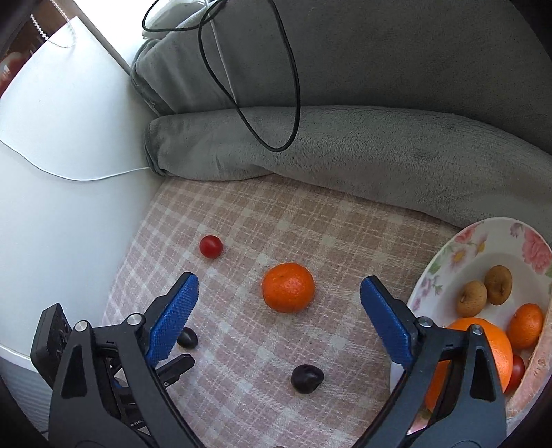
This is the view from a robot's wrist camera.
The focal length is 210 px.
- Estimate the camera's range to the mandarin located at column 288, row 287.
(A) 7.1 centimetres
(B) 30.0 centimetres
(C) 61.6 centimetres
(D) 14.7 centimetres
- (D) 14.7 centimetres
- Distance from the red cherry tomato located at column 210, row 246 to pixel column 197, row 174?
(A) 13.1 centimetres
(B) 23.8 centimetres
- (A) 13.1 centimetres
- Check the photo: how much farther is the red cherry tomato located at column 210, row 246 than the flowered plate located at column 449, row 262?
(A) 5.8 centimetres
(B) 10.6 centimetres
- (B) 10.6 centimetres
- Along the viewing direction, how far away is pixel column 277, row 166?
(A) 31.0 centimetres
(B) 20.5 centimetres
- (B) 20.5 centimetres
- Distance from camera to pixel column 306, row 138: does it exceed 10 centimetres?
(A) No
(B) Yes
- (B) Yes
- Given pixel column 218, row 203 and the rolled grey blanket located at column 345, row 145, return the one farther from the camera.
(A) the rolled grey blanket located at column 345, row 145
(B) pixel column 218, row 203
- (B) pixel column 218, row 203
- What's the camera-distance offset of pixel column 197, row 174 beyond pixel column 301, row 60?
(A) 25.3 centimetres
(B) 15.3 centimetres
- (B) 15.3 centimetres
